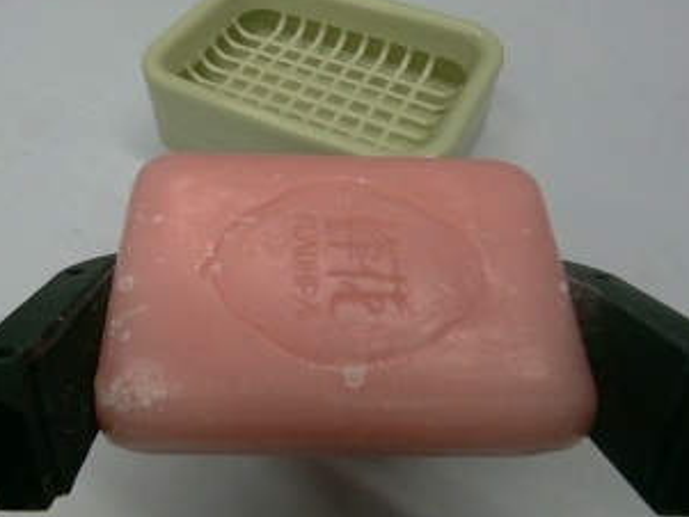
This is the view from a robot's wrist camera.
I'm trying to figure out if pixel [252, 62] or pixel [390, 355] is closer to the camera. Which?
Pixel [390, 355]
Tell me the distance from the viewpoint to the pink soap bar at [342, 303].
7.5cm
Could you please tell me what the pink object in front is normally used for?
It is normally used for washing hands or the body.
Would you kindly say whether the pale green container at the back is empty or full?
The pale green container is empty.
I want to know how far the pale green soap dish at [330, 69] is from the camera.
20.8cm
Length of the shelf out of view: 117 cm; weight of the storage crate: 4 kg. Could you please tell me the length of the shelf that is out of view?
117 cm
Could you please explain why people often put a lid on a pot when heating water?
A lid keeps the heat in, so the water boils sooner.
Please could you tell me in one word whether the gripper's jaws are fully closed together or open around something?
Open
